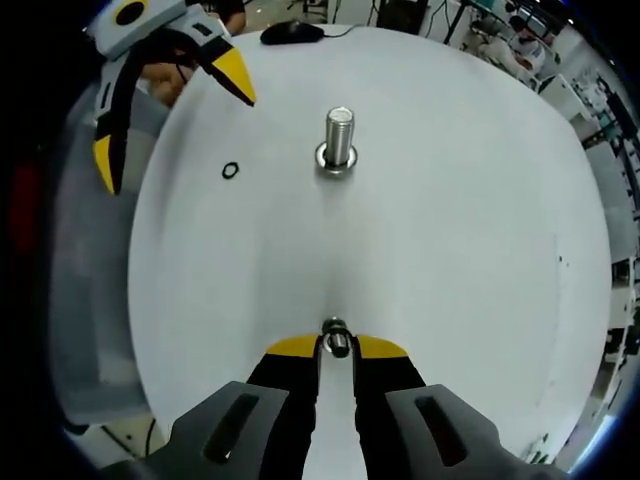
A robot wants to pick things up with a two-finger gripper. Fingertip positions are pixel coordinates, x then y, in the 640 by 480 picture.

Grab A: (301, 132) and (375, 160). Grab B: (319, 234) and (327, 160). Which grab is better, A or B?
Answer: A

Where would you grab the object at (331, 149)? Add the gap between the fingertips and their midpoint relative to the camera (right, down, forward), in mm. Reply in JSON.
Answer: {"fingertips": [[309, 140], [367, 146]], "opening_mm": 45, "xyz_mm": [8, -76, 146]}

